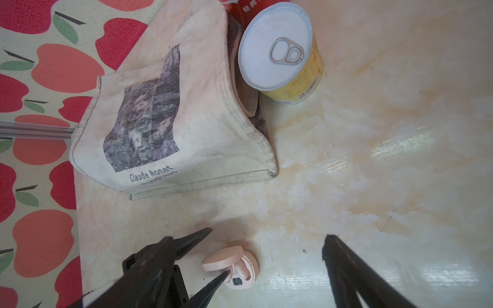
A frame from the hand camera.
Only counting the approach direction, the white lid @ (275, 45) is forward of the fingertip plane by 122mm.
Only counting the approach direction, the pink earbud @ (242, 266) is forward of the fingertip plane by 69mm.
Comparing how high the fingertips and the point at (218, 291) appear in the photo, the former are higher.
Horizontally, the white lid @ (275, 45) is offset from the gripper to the right.
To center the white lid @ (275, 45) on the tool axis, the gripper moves 24mm right and 96mm up.
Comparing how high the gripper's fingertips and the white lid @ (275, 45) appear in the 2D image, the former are lower.
